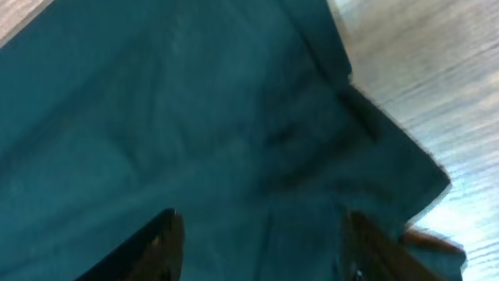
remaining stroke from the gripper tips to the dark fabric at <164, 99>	98 mm
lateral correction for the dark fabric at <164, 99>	52 mm to the left
